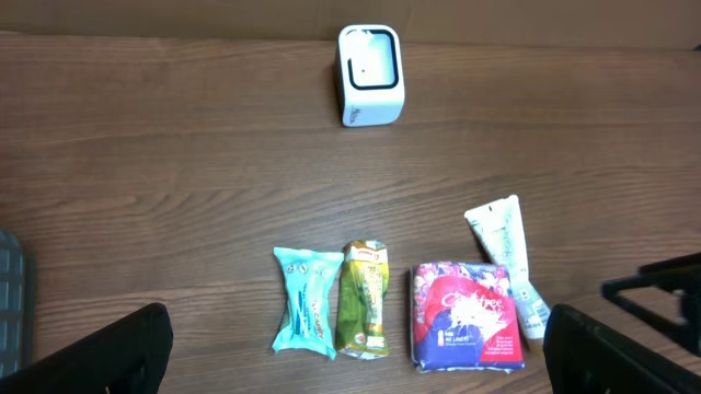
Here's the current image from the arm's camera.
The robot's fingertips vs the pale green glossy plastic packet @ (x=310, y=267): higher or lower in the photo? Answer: lower
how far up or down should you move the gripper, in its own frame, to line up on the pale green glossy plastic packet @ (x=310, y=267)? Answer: 19.6 cm down
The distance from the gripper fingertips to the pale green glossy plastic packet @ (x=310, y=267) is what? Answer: 34.9 cm
